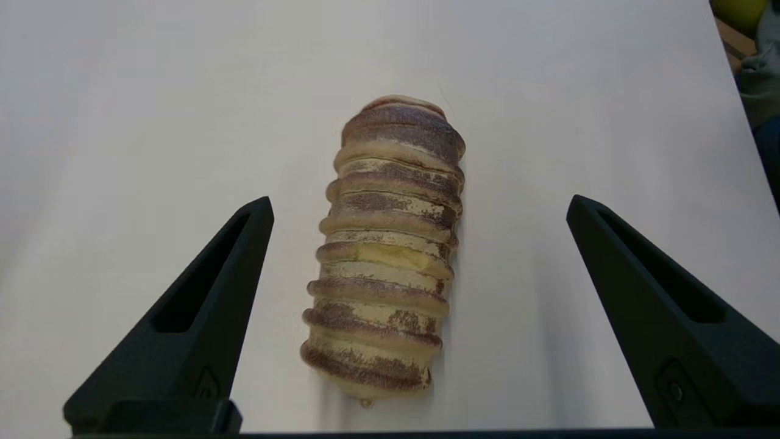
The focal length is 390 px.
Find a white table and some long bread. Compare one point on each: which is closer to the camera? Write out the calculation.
White table: pixel (121, 121), depth ≈ 24.5 cm
Long bread: pixel (384, 255), depth ≈ 16.7 cm
Depths: 16.7 < 24.5
Closer to the camera: long bread
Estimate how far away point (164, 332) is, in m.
0.073
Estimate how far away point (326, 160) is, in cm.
23.4
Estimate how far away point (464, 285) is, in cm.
20.7
